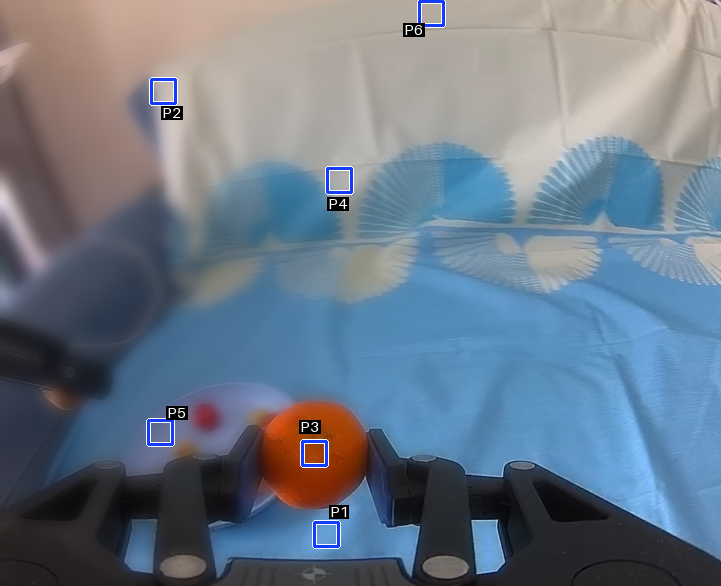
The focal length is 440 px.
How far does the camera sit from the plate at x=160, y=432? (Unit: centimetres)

44.9 cm

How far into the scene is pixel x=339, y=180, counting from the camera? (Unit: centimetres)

72.3 cm

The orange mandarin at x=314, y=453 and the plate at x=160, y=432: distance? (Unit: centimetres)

40.9 cm

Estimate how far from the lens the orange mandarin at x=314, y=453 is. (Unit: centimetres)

11.7 cm

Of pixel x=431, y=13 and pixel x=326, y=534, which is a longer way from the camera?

pixel x=431, y=13

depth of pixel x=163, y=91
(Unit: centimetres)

71.5 cm

